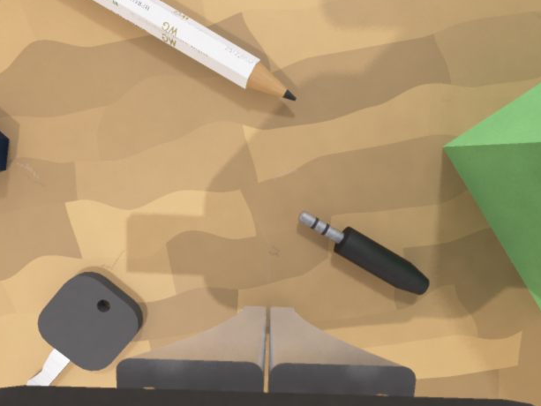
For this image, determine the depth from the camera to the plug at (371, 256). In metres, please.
0.090
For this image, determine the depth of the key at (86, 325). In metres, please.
0.100
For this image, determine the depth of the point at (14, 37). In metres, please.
0.092
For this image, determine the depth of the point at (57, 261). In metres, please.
0.101
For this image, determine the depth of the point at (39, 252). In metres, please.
0.101
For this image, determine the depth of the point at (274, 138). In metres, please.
0.095
